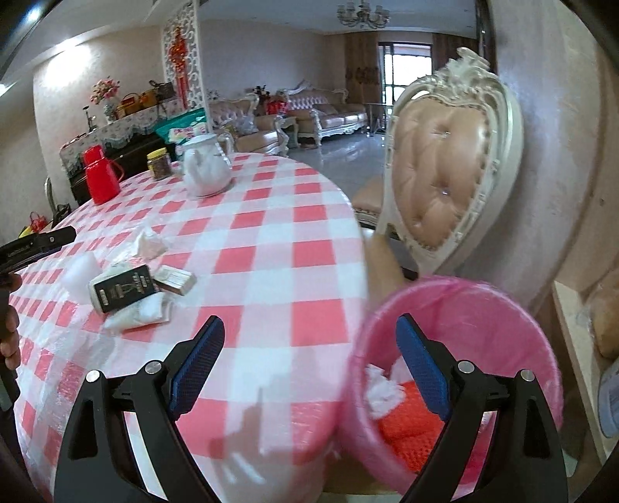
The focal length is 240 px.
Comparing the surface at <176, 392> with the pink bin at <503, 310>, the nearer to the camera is the surface at <176, 392>.
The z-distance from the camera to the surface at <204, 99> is one hundred eighty-eight centimetres.
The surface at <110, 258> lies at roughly thirty-six centimetres from the camera.
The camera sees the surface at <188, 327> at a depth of twenty-four centimetres.
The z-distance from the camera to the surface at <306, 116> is three hundred thirty-nine centimetres.
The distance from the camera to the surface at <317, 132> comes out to three hundred fifty-one centimetres.
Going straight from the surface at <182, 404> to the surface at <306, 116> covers four hundred five centimetres.
